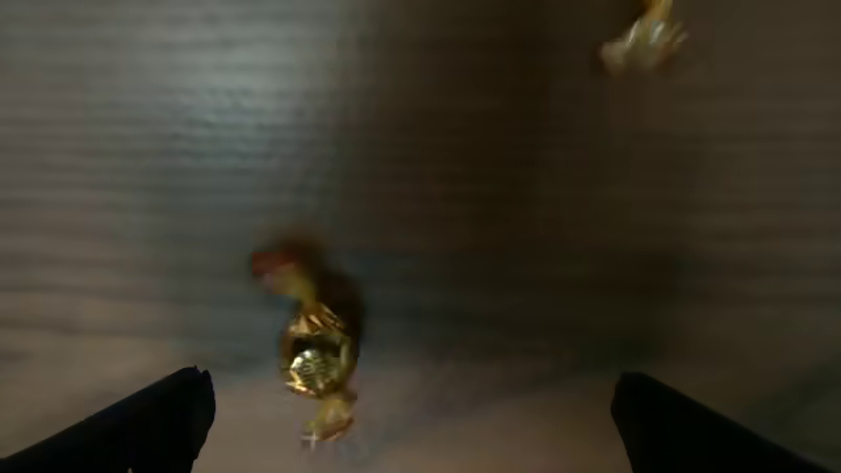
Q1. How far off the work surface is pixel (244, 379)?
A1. About 0.0 centimetres

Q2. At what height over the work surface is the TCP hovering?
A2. About 2.3 centimetres

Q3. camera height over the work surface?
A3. About 10.8 centimetres

